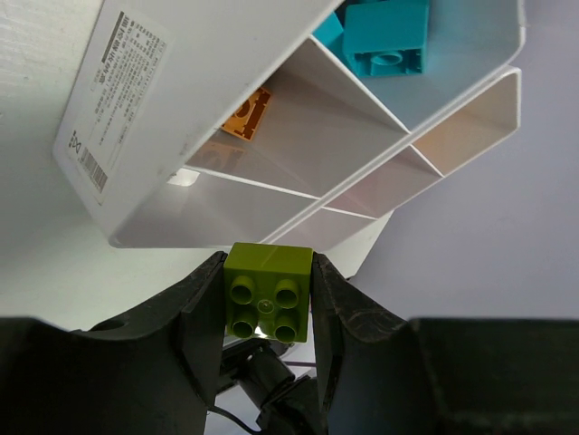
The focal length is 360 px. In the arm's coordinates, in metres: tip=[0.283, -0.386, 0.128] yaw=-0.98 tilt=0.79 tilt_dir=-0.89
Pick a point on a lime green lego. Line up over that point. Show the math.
Lime green lego: at (266, 275)
Going straight down, the gripper lands at: (139, 152)
Gap right in the image ≈ -0.013 m, after correcting for the viewing angle (in raw pixels, the point is right of the landing spot)
Gap up in the image ≈ 0.017 m, after correcting for the viewing angle (in raw pixels, the point is below the landing spot)
Image right, in the arm's axes = (cos(yaw), sin(yaw)) = (cos(-0.98), sin(-0.98)) = (0.557, -0.830)
Image up, in the arm's axes = (-sin(yaw), cos(yaw)) = (0.830, 0.557)
Move = gap right · image right + gap up · image up = -0.013 · (0.557, -0.830) + 0.017 · (0.830, 0.557) = (0.007, 0.020) m
Target = tip + move = (0.283, -0.386) + (0.007, 0.020) = (0.290, -0.366) m
Length of the move = √(0.007² + 0.020²) = 0.021 m
Lined up to begin with (within 0.02 m)? 0.021 ≥ 0.02, so no
